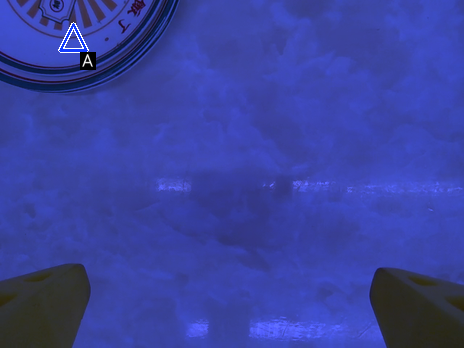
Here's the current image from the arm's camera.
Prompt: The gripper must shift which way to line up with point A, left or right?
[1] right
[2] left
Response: [2]

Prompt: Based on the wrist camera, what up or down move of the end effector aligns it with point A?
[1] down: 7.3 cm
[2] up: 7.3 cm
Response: [2]

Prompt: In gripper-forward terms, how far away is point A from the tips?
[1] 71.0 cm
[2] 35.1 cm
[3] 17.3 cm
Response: [3]

